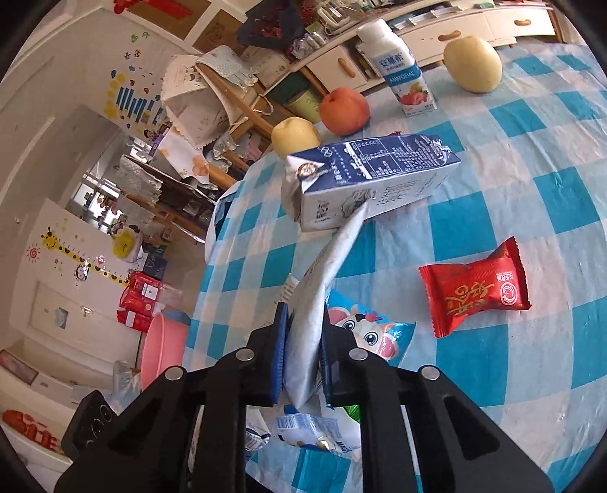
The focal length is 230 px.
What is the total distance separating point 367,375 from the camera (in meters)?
0.066

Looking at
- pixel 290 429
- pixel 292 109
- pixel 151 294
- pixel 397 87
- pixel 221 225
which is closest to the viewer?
pixel 290 429

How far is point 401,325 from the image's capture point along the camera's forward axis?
14.1cm

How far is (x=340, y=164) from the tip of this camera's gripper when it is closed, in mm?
91

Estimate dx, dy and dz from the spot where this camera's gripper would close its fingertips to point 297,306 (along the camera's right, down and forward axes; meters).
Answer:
(-0.005, -0.010, -0.019)

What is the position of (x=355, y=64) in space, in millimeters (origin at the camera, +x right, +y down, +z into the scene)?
(284, -1048, 982)

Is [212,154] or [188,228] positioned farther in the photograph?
[188,228]

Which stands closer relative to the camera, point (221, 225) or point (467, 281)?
point (467, 281)

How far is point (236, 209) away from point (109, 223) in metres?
4.233

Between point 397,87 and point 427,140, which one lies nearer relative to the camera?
point 427,140

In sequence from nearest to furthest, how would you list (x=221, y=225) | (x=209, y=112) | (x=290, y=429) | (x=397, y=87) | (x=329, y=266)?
(x=329, y=266)
(x=290, y=429)
(x=397, y=87)
(x=221, y=225)
(x=209, y=112)

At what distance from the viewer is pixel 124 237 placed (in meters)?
2.565

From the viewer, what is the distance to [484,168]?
0.524ft

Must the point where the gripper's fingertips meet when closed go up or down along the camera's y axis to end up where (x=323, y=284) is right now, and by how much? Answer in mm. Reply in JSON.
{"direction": "up", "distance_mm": 20}

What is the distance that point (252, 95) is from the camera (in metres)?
1.299

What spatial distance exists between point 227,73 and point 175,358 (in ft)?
4.587

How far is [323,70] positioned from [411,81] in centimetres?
119.2

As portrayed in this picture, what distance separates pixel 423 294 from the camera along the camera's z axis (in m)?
0.164

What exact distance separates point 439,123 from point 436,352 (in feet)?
0.814

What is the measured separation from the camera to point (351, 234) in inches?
5.11

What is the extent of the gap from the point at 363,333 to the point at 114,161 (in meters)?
5.392

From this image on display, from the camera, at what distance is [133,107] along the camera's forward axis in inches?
64.68

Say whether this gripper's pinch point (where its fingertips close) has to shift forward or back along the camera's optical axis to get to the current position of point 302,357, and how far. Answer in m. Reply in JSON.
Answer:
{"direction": "back", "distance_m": 0.041}

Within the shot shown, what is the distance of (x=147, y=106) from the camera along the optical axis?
166.3 centimetres

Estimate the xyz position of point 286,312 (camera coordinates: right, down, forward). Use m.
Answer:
(-0.009, 0.029, 0.110)

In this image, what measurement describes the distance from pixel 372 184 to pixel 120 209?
229.7cm

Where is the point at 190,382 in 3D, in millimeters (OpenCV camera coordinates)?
(-41, 46, 66)
